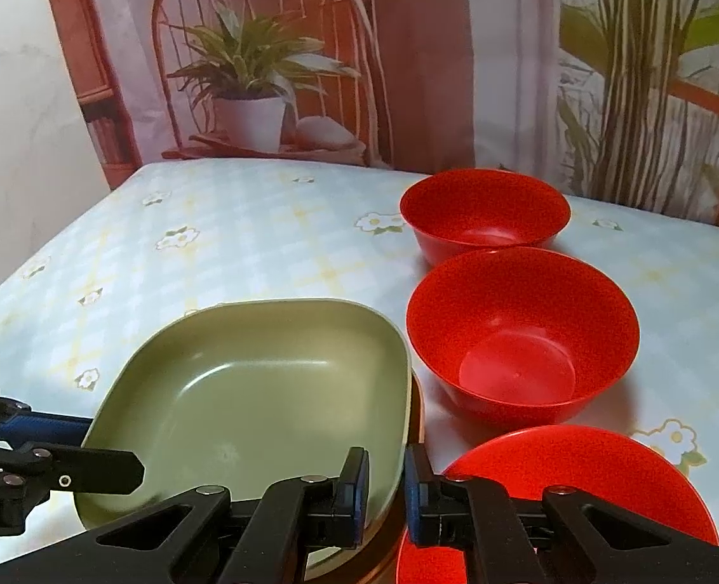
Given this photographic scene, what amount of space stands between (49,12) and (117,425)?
3.778 ft

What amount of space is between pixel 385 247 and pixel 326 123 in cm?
30.8

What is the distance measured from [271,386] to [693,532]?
19.1 centimetres

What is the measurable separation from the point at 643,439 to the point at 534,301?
0.104m

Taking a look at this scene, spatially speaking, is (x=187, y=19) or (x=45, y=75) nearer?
(x=187, y=19)

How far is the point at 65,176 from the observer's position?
102.2 centimetres

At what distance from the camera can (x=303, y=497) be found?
0.088m

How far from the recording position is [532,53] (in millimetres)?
423

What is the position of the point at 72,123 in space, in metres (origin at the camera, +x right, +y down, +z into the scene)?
(-0.713, -0.438, 0.977)

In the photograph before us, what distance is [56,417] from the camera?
0.619 feet

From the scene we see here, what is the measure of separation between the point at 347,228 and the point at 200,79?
0.448 meters

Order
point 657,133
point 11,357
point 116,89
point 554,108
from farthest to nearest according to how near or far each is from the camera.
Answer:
point 116,89, point 554,108, point 657,133, point 11,357

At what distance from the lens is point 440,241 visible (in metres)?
0.286

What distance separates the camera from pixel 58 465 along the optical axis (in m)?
0.146

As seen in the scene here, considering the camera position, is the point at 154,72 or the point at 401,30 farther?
the point at 154,72

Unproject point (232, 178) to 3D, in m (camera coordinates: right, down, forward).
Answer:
(-0.154, -0.139, 0.553)

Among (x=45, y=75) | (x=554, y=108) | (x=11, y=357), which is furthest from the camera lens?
(x=45, y=75)

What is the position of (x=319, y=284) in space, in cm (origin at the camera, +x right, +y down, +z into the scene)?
(-3.0, -0.6, 35.4)

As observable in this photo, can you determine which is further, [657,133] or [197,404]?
[657,133]

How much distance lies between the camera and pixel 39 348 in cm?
35.3

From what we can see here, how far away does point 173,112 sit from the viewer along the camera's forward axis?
2.431 ft

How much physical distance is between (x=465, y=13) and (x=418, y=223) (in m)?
0.270

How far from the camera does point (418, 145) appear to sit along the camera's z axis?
1.880ft
